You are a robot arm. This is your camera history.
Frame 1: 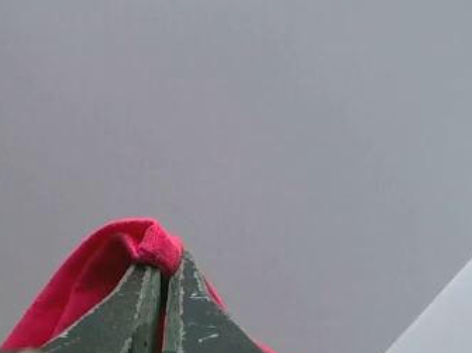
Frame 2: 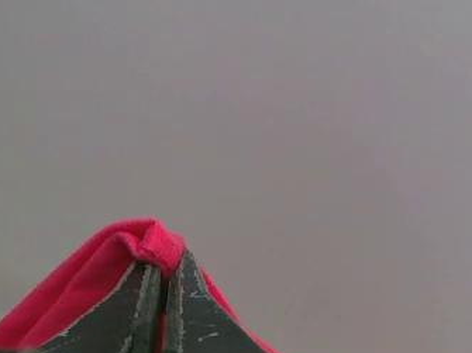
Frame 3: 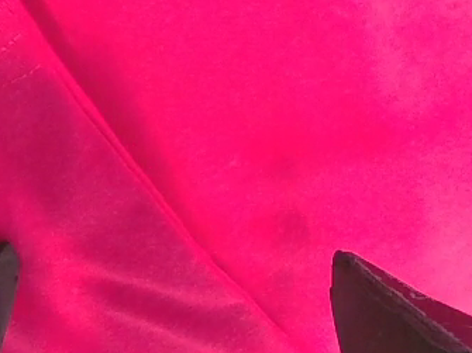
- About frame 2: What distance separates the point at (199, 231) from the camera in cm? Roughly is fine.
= 50
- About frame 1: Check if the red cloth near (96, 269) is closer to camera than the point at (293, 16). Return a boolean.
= True
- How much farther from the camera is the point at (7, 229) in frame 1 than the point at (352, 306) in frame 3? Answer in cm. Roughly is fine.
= 59
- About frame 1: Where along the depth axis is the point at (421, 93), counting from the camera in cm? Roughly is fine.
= 88
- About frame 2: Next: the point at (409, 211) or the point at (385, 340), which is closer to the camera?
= point at (409, 211)
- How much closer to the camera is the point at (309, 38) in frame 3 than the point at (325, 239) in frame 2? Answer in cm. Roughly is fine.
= 35
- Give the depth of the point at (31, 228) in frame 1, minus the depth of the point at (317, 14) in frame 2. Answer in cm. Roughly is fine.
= 37
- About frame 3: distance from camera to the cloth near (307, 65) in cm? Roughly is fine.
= 15
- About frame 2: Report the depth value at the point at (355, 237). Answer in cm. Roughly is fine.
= 49
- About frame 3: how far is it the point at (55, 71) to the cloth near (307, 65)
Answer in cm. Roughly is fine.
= 6
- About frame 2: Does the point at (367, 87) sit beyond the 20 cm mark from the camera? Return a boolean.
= True
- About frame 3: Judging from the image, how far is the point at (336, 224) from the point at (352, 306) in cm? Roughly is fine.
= 5
